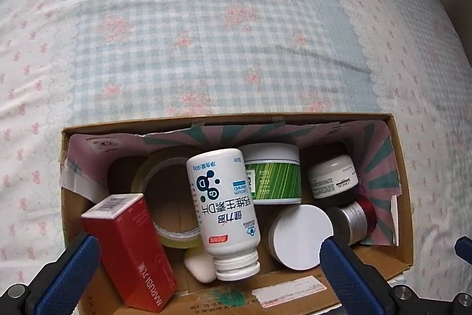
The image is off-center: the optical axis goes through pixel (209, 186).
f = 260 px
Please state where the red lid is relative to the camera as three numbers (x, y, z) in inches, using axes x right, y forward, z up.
7.0, 9.9, -2.5
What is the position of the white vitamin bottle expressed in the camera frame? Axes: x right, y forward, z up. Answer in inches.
0.4, 7.7, -1.4
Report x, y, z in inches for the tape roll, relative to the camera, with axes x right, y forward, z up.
-1.8, 10.8, -1.4
